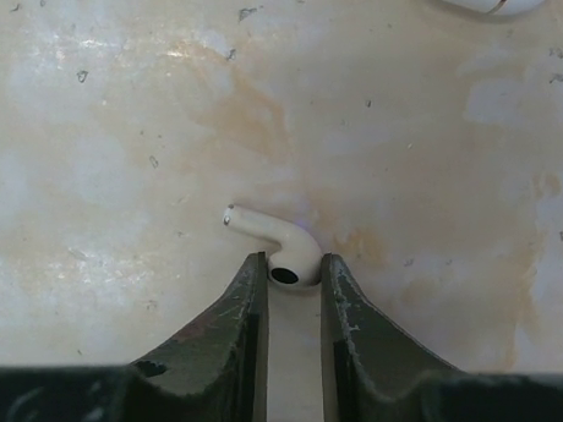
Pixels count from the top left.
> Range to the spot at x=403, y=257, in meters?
About 0.154 meters.
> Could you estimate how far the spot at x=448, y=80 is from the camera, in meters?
About 0.143 meters.
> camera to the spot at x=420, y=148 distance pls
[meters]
About 0.147 meters.
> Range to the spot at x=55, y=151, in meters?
About 0.145 meters.
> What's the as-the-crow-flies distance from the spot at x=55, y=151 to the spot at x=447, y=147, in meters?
About 0.107 meters.
